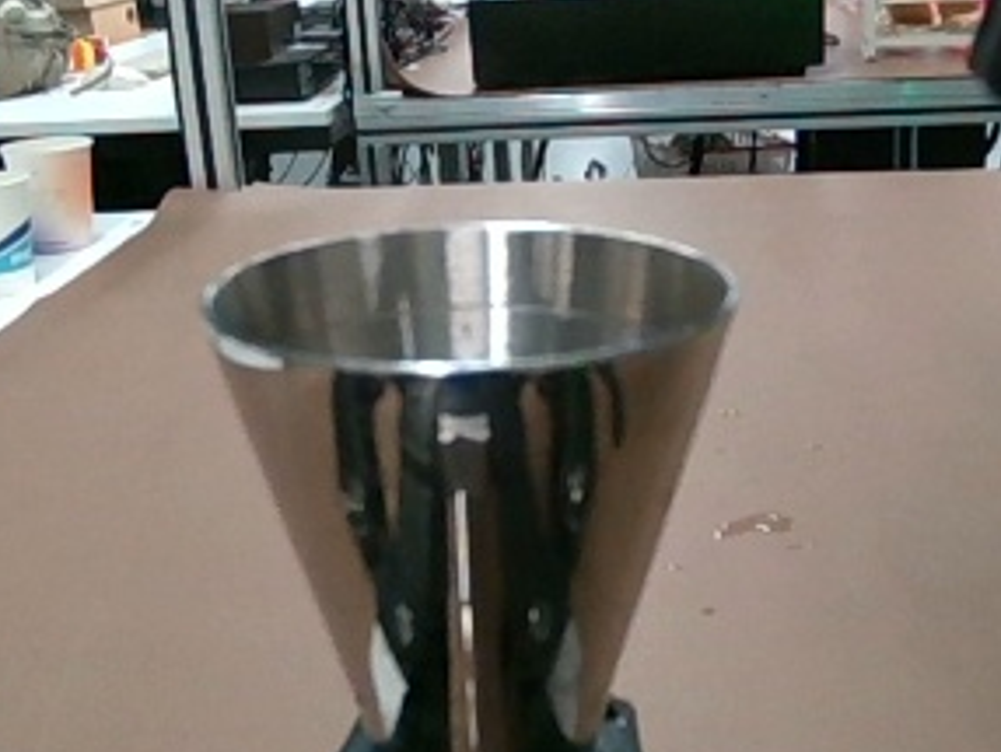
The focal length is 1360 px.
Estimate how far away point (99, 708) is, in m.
0.46
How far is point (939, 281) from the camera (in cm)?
89.9
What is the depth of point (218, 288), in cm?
12.7
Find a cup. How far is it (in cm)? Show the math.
Position in the image: (54, 159)
Endpoints: (47, 138), (47, 253)
Apparent size = 253 - 138 = 115 px
True size: about 9.5 cm
Depth = focal length * true size / apparent size = 1360 * 9.5 / 115 = 112.3 cm
